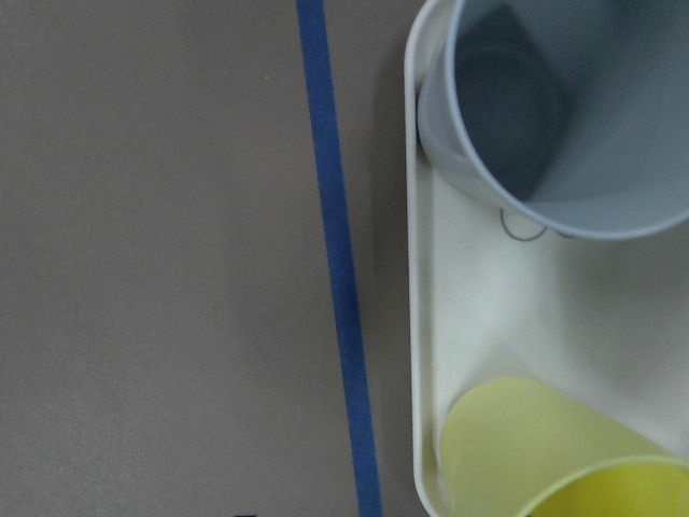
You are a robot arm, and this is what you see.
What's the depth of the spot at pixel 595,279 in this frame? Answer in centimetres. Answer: 20.4
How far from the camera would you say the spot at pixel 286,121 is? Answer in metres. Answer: 0.191
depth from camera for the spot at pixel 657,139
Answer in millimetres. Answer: 141
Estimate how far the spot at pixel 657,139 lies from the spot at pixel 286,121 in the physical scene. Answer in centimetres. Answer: 12.3
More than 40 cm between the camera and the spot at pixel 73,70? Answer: no
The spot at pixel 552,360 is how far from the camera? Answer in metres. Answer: 0.207
